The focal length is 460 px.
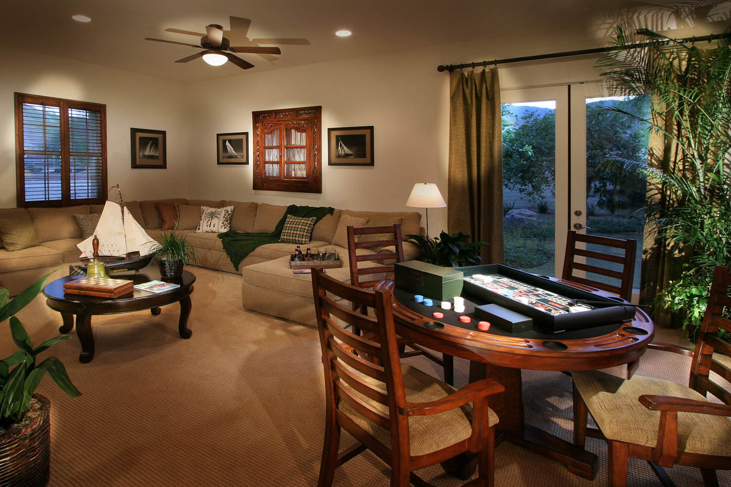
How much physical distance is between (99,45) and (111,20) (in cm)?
107

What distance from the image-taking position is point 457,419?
155cm

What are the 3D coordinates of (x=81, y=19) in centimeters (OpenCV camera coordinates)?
(-259, -205, 415)

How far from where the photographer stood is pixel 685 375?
9.76ft

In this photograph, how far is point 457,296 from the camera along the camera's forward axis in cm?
207

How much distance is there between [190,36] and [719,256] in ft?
16.5

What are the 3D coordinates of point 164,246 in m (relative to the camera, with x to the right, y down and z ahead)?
(-1.59, 0.03, 3.60)

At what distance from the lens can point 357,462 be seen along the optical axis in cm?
206

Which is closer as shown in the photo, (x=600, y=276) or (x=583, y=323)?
(x=583, y=323)

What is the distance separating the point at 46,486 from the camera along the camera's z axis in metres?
1.89

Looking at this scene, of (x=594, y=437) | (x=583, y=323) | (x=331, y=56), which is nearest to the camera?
(x=583, y=323)

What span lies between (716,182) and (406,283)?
2.65 metres

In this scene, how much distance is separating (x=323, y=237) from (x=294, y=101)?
6.40ft

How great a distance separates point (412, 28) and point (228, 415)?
3.72 m

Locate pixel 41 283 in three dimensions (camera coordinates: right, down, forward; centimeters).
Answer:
(-133, 17, 186)

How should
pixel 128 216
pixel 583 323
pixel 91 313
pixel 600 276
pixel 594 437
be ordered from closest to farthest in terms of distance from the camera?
pixel 583 323 → pixel 594 437 → pixel 91 313 → pixel 128 216 → pixel 600 276

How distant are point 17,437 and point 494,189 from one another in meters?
3.98

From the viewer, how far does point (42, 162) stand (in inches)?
220

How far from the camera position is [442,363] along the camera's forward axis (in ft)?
9.09

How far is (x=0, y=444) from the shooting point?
163 centimetres

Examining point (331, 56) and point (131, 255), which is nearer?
point (131, 255)

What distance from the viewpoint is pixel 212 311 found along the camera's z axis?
421 cm

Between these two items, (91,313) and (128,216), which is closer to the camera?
(91,313)
